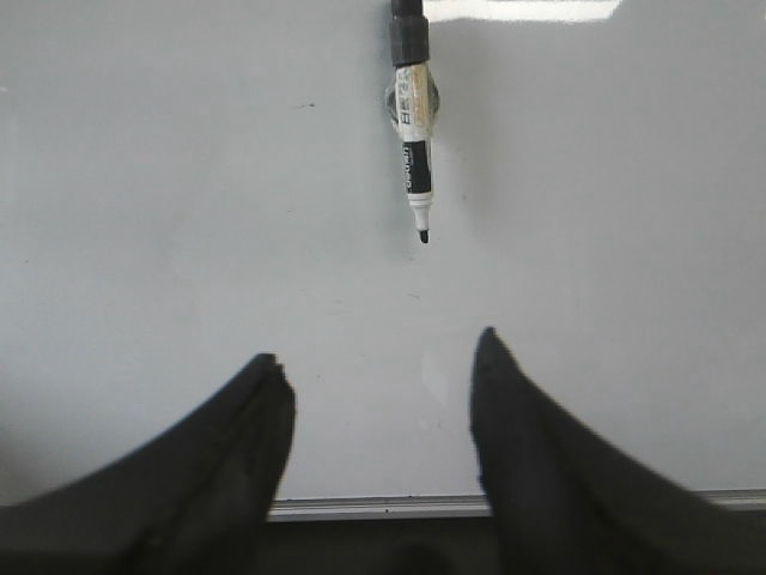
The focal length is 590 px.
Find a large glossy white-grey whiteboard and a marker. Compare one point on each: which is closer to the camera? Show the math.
Large glossy white-grey whiteboard: pixel (206, 215), depth ≈ 34.8 cm
Marker: pixel (408, 29), depth ≈ 29.4 cm
Compare the depths: 29.4 < 34.8
Answer: marker
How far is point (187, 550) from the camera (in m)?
0.07
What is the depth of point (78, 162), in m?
0.34
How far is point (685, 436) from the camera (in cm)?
41.4
